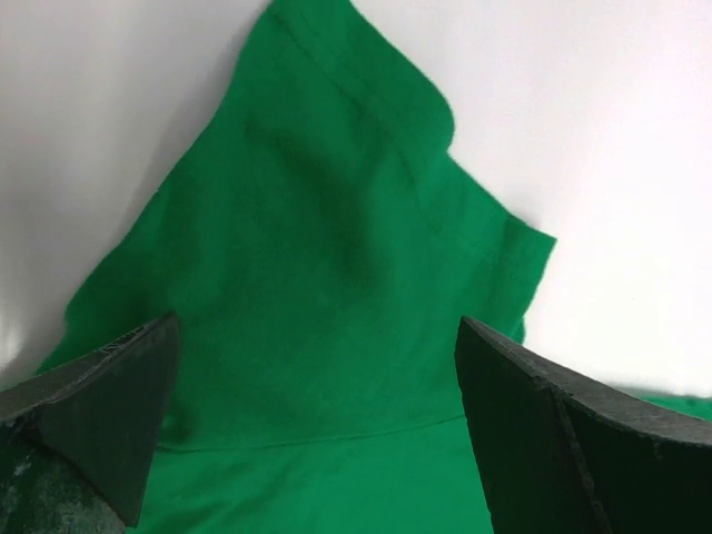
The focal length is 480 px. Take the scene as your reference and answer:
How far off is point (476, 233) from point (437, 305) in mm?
34

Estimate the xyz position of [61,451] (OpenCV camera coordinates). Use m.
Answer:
(-0.050, 0.031, 0.077)

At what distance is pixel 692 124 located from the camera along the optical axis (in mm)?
266

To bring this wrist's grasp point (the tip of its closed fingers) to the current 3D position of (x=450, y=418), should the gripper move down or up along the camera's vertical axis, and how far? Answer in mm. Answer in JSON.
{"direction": "down", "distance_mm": 47}

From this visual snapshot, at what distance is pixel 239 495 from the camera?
167 mm

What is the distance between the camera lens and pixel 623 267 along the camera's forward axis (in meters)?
0.256

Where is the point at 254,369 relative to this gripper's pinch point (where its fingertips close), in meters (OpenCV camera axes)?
(-0.022, 0.017, 0.014)

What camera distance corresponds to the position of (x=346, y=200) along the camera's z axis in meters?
0.170

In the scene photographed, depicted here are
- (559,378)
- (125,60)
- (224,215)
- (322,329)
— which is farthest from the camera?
(322,329)

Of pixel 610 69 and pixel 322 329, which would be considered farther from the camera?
pixel 610 69

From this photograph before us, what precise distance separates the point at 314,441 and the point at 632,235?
192 mm

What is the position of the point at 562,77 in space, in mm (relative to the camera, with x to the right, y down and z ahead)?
(88, -82, 214)

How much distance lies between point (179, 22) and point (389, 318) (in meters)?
0.123

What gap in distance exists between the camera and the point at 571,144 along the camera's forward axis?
0.223 m

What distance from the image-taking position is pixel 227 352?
157 mm

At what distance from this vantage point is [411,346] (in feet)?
0.638

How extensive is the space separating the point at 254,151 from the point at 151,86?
35mm

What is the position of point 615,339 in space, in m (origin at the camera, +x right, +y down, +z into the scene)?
(0.137, 0.039, 0.263)

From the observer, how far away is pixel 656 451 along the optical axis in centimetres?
6.3

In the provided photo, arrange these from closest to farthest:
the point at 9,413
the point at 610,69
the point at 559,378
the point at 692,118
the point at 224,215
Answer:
1. the point at 9,413
2. the point at 559,378
3. the point at 224,215
4. the point at 610,69
5. the point at 692,118

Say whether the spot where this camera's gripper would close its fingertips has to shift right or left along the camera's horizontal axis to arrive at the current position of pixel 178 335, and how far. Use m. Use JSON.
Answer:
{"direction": "left", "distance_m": 0.042}

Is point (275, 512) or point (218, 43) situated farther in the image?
point (275, 512)

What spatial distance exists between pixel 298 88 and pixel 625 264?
7.68 inches

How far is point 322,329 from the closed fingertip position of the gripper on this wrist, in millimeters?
25

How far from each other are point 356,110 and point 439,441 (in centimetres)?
14.1

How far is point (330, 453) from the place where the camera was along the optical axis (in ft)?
0.603

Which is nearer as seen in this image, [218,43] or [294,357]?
[218,43]
